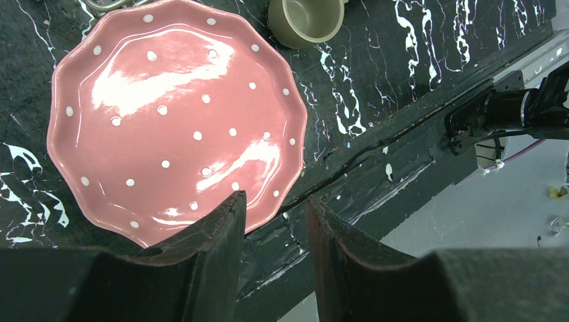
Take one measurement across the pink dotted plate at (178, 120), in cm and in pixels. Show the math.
Physical span ≈ 19.4 cm
Edges: (47, 139), (302, 101)
Span in pixels = sqrt((302 - 47)^2 + (139 - 101)^2) = 258 px
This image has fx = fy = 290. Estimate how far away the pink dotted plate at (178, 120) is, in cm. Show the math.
Distance from the camera = focal length * physical span / span in pixels = 290 * 19.4 / 258 = 21.8 cm
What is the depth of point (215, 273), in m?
0.081
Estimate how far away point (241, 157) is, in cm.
26.0
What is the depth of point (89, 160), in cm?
20.6
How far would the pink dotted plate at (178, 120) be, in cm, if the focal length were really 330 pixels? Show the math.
Distance from the camera = focal length * physical span / span in pixels = 330 * 19.4 / 258 = 24.8 cm
